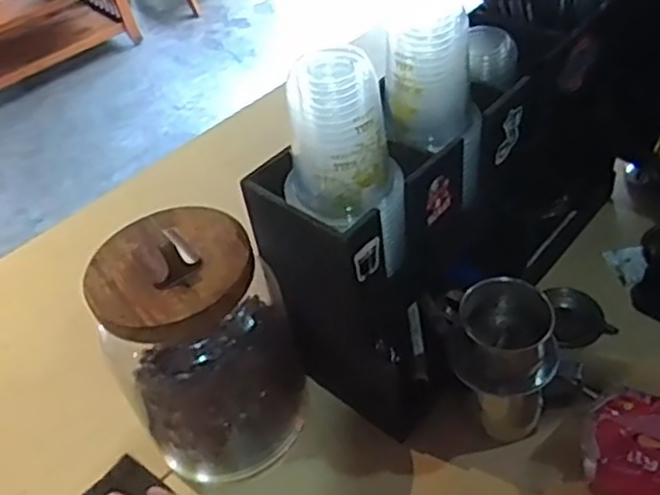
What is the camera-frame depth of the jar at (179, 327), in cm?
58.7
